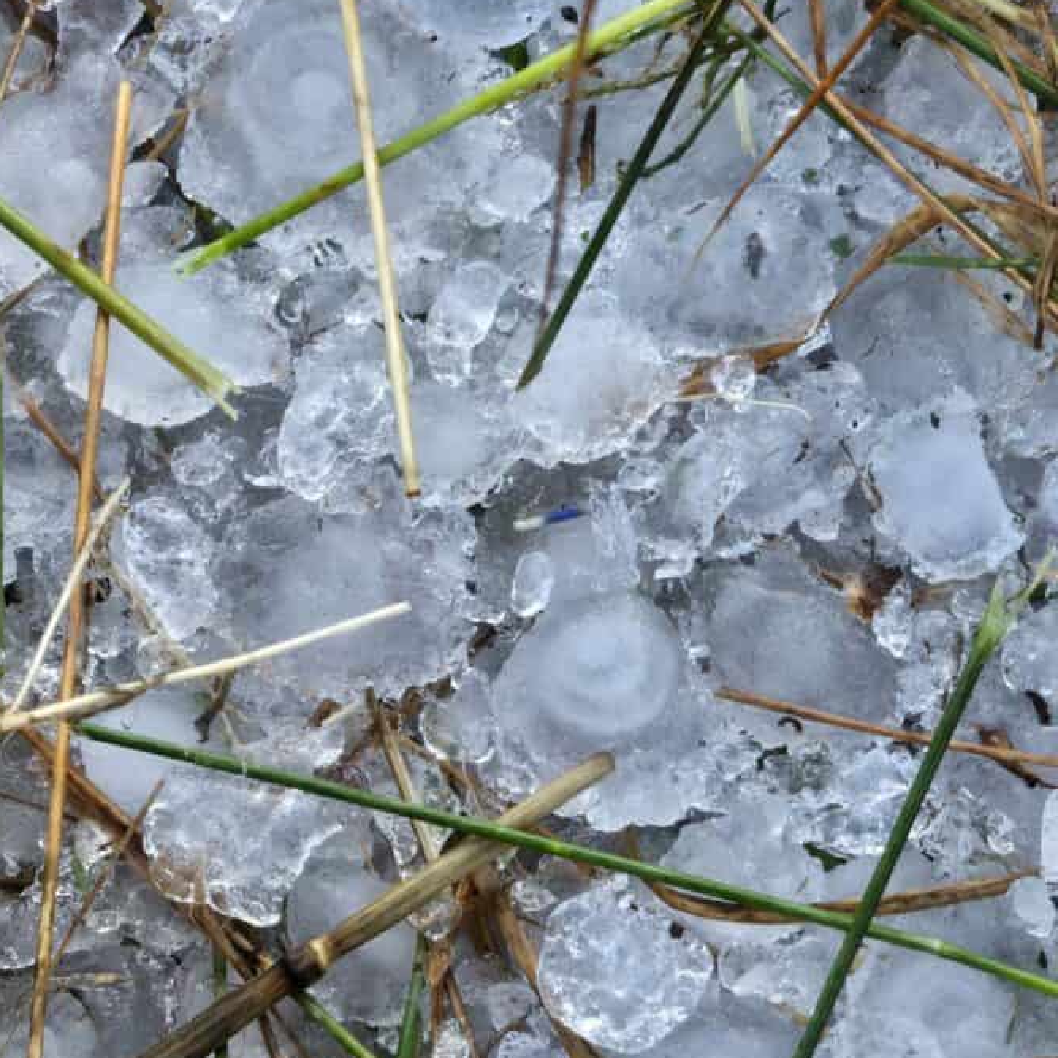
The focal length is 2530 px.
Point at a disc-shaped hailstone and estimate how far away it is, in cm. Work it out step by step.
Location: (293, 98)
Opposite edges: (189, 195), (387, 18)
Span in the image = sqrt((387 - 189)**2 + (195 - 18)**2) = 266 px
Actual span ~ 3.2 cm
Distance = focal length * actual span / span in the image = 2530 * 3.2 / 266 = 30.4 cm
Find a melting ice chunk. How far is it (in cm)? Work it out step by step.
Location: (192, 322)
Opposite edges: (57, 371), (271, 320)
Span in the image = sqrt((271 - 57)**2 + (371 - 320)**2) = 220 px
Actual span ~ 2.6 cm
Distance = focal length * actual span / span in the image = 2530 * 2.6 / 220 = 29.9 cm
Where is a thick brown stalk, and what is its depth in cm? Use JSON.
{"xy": [304, 968], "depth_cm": 28.8}
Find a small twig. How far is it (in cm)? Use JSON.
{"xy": [75, 650], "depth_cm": 29.6}
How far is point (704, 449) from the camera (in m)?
0.30
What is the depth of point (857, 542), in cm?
31.3
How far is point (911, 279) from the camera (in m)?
0.31
